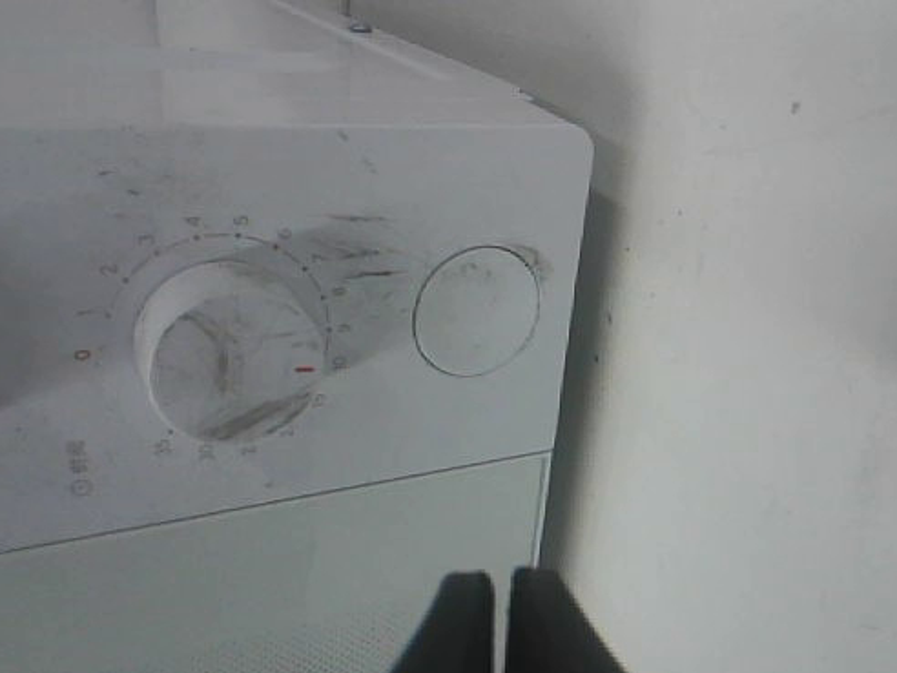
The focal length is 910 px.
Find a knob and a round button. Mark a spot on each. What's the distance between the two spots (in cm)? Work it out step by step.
Knob: at (230, 351), depth ≈ 18.9 cm
Round button: at (478, 310), depth ≈ 23.1 cm
Gap in the image plane ≈ 5.2 cm
Depth gap = 23.1 − 18.9 = 4.2 cm
Total distance = √(gap in the image plane² + depth gap²) = √(5.2² + 4.2²) = 6.7 cm
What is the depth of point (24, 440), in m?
0.195
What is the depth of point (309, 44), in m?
0.302
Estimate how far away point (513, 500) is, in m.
0.267
